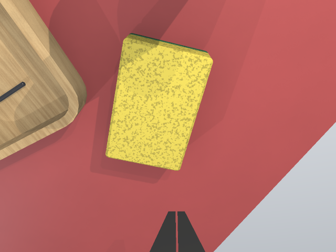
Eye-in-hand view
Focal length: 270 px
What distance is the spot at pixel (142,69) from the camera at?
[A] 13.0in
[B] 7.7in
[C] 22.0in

[B]

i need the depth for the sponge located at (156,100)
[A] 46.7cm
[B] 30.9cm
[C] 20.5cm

[C]

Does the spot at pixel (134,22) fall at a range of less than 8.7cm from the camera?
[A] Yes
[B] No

[B]

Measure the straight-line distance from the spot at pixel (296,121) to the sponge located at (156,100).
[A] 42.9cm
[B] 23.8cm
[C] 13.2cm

[C]

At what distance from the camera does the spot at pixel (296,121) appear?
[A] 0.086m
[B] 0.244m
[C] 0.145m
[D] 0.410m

[B]

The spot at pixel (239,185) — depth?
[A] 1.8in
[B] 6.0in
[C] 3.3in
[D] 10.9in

[D]

